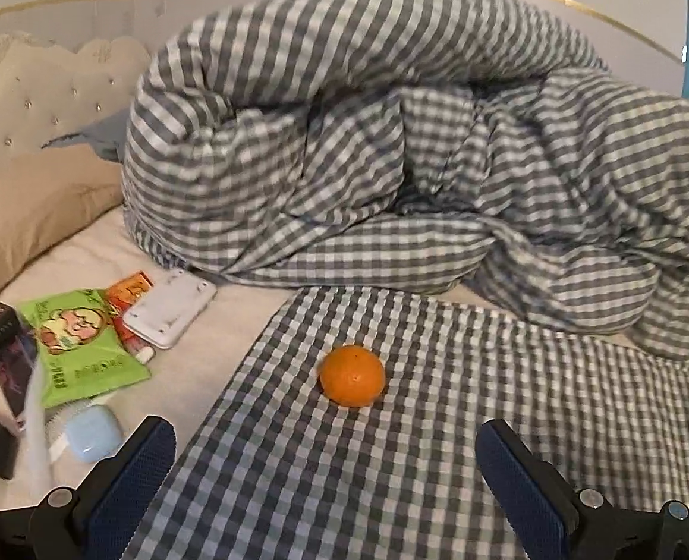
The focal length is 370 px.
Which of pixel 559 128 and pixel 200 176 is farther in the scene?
pixel 559 128

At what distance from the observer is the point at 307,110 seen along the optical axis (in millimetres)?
343

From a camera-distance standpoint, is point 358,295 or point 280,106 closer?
point 280,106

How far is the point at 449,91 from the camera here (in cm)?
35.7

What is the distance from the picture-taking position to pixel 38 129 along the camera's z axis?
2.358 ft

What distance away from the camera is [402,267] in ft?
1.283

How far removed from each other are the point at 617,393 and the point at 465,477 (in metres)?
0.230

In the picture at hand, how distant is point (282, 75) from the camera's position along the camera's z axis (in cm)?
27.2

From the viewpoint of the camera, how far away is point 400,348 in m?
0.363

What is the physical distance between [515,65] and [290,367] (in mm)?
408

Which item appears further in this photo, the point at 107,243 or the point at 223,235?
the point at 107,243

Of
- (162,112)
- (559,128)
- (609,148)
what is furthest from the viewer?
(559,128)

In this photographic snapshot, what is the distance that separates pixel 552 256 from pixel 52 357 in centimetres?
53.9

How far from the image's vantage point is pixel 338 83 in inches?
11.74

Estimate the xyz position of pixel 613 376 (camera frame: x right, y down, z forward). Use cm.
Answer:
(31.7, 10.2, 33.4)

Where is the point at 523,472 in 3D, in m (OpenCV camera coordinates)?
(0.047, 0.048, 0.077)

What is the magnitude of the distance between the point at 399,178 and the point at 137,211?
0.286 meters

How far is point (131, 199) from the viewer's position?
337 millimetres

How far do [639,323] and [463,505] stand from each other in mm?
372

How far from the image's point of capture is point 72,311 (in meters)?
0.291

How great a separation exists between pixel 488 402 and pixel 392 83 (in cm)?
31.9

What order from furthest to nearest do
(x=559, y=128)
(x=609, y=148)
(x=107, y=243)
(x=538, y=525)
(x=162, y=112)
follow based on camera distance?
(x=107, y=243) → (x=559, y=128) → (x=609, y=148) → (x=162, y=112) → (x=538, y=525)

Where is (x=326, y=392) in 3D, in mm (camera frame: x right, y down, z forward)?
(-15, 94, 299)
